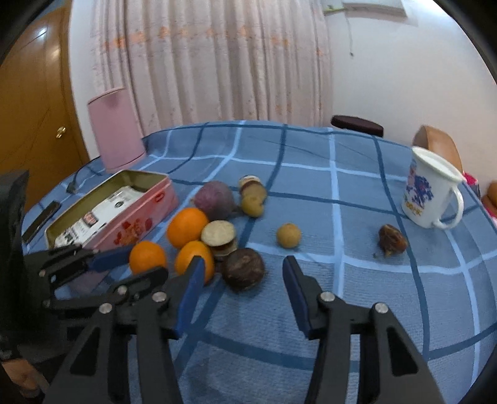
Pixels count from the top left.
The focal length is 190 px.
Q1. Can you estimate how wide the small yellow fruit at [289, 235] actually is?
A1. 2.5 cm

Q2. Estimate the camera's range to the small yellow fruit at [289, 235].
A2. 18.5 cm

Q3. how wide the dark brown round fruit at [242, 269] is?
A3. 3.7 cm

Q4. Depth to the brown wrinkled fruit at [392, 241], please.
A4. 15.2 cm

